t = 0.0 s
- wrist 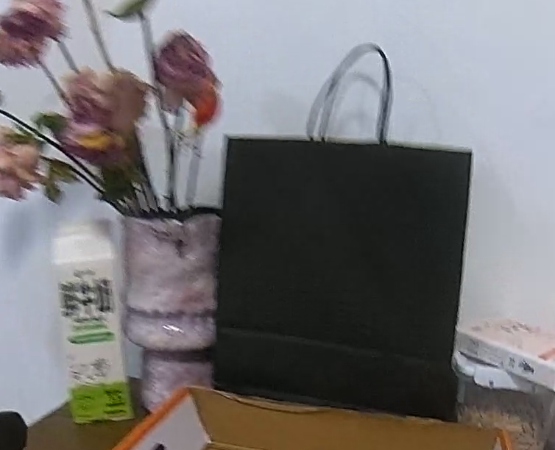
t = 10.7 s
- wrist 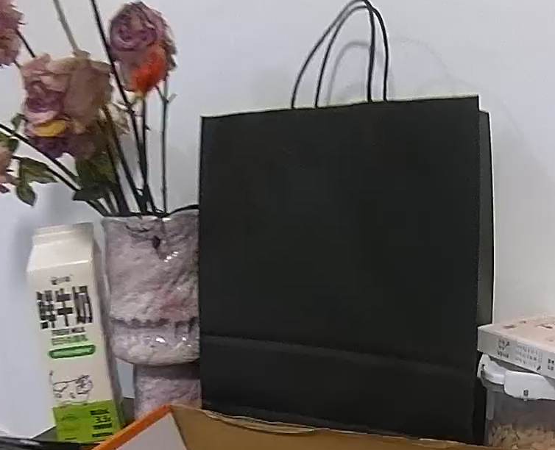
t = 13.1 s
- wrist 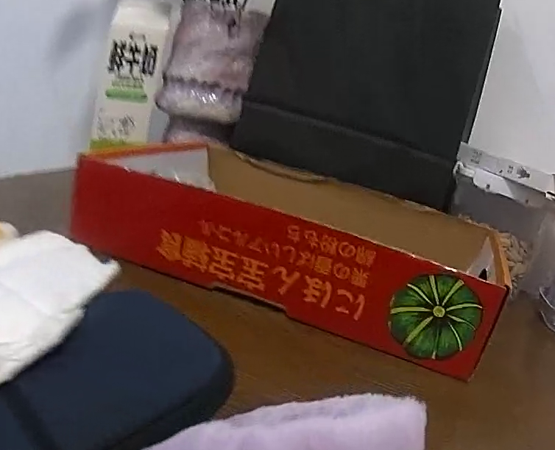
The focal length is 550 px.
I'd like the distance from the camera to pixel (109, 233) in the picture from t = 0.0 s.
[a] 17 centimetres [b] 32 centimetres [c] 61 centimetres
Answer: [c]
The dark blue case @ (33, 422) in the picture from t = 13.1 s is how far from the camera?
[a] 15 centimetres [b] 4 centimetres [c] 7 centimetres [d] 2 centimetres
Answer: [a]
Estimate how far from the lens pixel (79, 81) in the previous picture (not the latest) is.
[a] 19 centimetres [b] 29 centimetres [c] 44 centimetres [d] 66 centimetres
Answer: [c]
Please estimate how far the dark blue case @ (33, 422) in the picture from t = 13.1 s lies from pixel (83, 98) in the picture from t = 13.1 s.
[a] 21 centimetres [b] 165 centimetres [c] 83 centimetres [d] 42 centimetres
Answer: [c]
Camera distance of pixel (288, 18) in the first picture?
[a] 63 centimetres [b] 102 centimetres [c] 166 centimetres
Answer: [a]
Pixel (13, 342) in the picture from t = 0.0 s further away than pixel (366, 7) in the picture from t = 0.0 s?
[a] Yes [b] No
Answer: [a]
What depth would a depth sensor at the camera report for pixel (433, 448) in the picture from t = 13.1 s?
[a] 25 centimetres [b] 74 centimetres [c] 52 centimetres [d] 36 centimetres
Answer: [a]
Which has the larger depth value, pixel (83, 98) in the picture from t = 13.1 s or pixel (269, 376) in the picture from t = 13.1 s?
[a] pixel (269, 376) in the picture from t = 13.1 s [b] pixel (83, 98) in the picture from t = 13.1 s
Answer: [b]
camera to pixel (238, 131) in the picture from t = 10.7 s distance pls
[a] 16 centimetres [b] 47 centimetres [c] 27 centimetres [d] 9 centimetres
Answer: [b]
